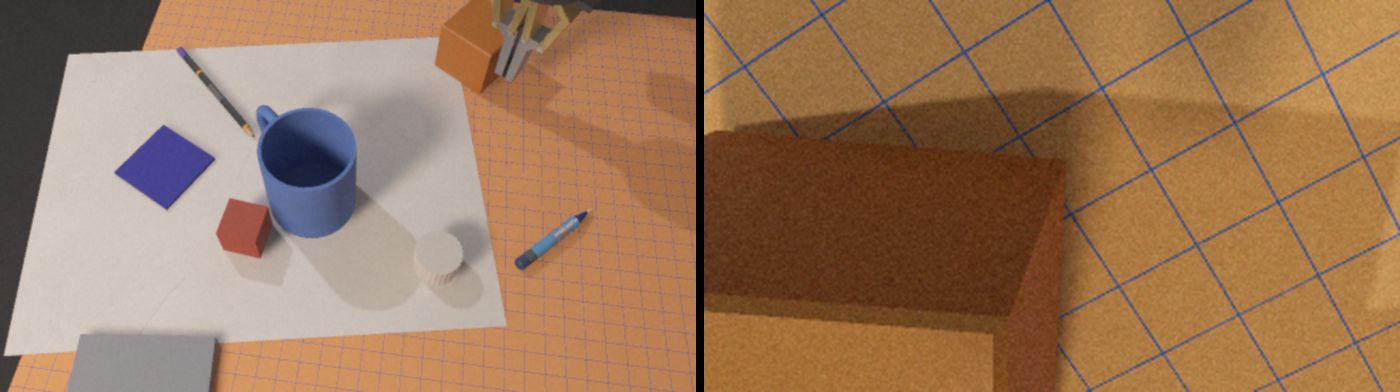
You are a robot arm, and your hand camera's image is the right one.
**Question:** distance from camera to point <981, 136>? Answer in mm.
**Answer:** 126 mm

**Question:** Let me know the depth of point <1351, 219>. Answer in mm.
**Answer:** 123 mm

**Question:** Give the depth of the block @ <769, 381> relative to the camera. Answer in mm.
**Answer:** 77 mm

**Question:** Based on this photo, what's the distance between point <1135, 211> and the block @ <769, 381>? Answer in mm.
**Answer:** 67 mm

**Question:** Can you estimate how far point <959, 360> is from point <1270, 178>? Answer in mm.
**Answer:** 69 mm

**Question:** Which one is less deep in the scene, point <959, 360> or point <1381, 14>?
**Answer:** Point <959, 360>

